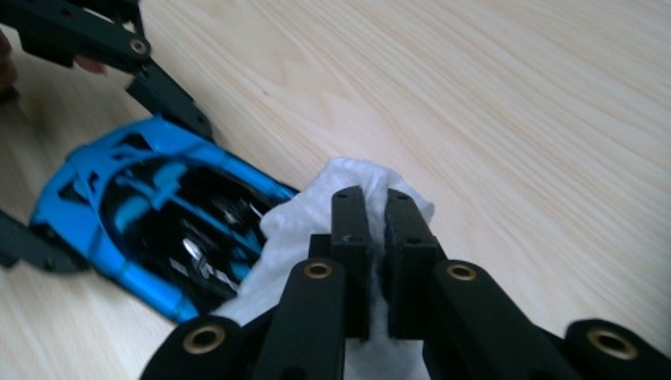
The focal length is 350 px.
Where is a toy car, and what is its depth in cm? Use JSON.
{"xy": [154, 201], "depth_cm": 12.7}
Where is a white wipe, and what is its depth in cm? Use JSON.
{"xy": [383, 358], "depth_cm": 7.9}
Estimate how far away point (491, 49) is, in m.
0.22
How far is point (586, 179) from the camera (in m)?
0.17
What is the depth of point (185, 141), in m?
0.14
